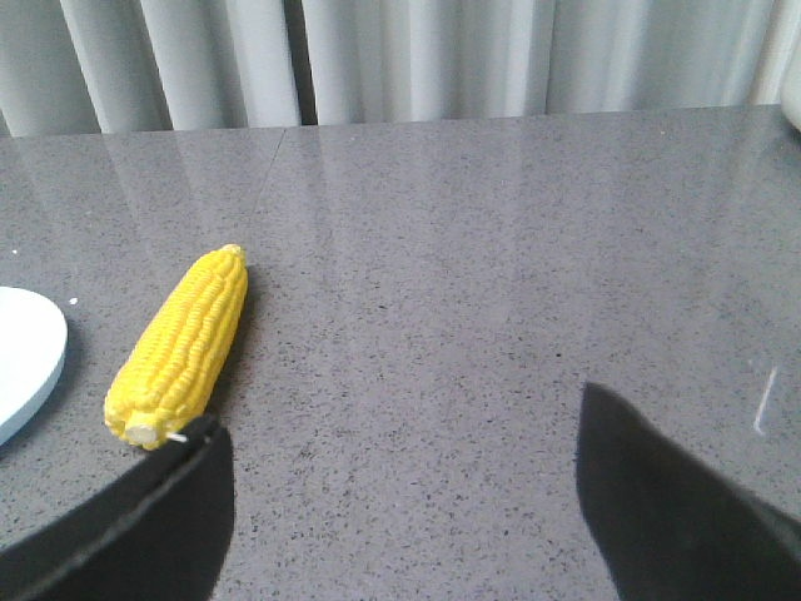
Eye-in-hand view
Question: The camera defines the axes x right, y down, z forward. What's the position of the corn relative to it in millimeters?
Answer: (-121, 54, 318)

